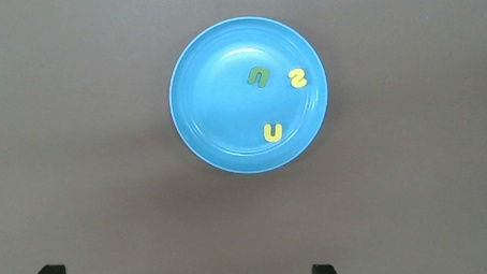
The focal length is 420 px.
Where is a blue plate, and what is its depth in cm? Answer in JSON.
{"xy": [248, 82], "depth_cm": 53.5}
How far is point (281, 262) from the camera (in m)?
0.59
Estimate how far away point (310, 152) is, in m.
0.56
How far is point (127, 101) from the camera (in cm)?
54.2
